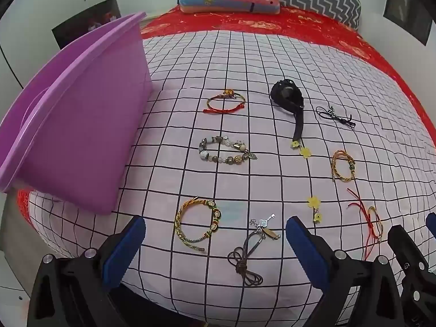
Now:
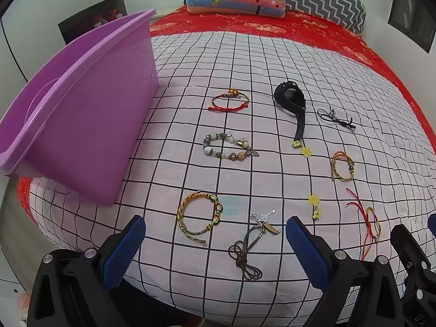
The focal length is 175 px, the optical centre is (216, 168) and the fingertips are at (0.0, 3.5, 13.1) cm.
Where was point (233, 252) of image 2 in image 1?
[233, 259]
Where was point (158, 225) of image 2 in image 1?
[156, 234]
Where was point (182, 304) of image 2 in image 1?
[183, 310]
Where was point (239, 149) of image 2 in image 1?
[237, 152]
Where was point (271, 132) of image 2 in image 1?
[269, 133]
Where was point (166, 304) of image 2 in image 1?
[168, 310]
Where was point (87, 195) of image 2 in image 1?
[83, 206]
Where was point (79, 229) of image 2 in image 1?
[78, 238]
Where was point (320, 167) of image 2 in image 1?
[320, 167]
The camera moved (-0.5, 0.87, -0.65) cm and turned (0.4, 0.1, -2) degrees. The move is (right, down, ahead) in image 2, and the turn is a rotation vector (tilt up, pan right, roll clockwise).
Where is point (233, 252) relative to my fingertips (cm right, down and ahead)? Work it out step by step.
Match in image 1: (233, 259)
Lens distortion: too large to triangulate
Depth: about 20.2 cm
Right of the camera: about 2.2 cm
Down from the camera: about 10.7 cm
Offset = (right, down, depth) - fingertips = (2.2, 10.7, 20.2) - (0.0, 3.5, 13.1) = (2.2, 7.2, 7.1) cm
Between the fingers? no
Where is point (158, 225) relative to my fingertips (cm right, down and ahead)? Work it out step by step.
Match in image 1: (156, 234)
Lens distortion: small
Without the rotation = (156, 234) rotated by (-0.4, -0.1, 2) degrees = (153, 233)
Parallax in y = 233 - 225 = 8 px, too small to triangulate
Depth: about 21.6 cm
Right of the camera: about -7.7 cm
Down from the camera: about 7.7 cm
Offset = (right, down, depth) - fingertips = (-7.7, 7.7, 21.6) - (0.0, 3.5, 13.1) = (-7.7, 4.2, 8.5) cm
Between the fingers? no
